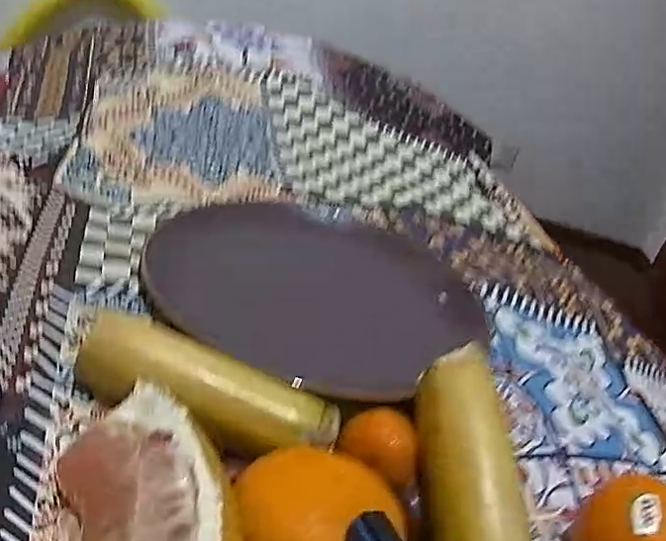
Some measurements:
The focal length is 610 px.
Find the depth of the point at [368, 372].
11 inches
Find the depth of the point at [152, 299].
11 inches
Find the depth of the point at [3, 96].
21 inches
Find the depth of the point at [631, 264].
91 inches
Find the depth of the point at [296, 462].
8 inches
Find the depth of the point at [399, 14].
60 inches
